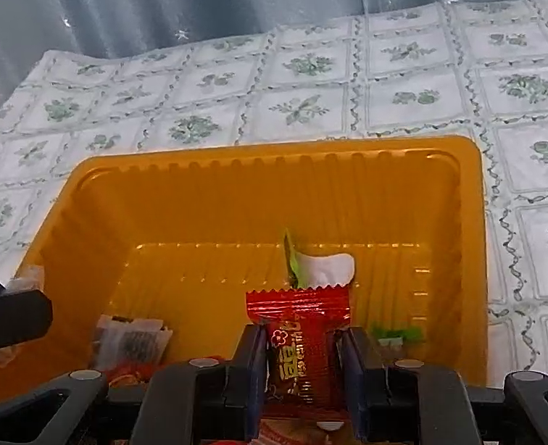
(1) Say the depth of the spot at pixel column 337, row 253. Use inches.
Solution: Somewhere near 13.5 in.
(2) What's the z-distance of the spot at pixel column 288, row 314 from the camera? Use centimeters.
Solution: Close to 15.0 cm.
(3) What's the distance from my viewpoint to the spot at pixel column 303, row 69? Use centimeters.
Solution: 52.4 cm, roughly.
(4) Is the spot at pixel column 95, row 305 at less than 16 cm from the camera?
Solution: No
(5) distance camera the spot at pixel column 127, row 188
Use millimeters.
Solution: 368 mm or so.
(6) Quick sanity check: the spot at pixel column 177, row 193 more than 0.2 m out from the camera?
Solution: Yes
